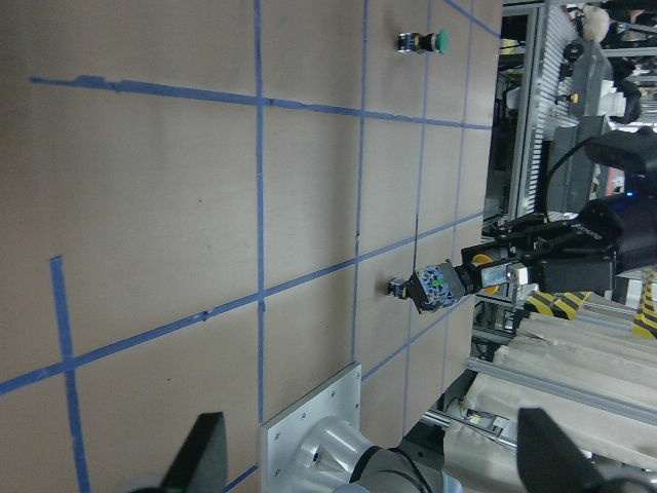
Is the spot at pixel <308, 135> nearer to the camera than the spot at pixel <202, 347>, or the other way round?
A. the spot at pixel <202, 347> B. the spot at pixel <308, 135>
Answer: A
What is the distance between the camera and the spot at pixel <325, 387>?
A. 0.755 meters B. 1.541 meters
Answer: A
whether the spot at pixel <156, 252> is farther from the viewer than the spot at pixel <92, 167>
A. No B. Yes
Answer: B
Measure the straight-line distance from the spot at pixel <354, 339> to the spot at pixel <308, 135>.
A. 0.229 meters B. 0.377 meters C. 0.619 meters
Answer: B
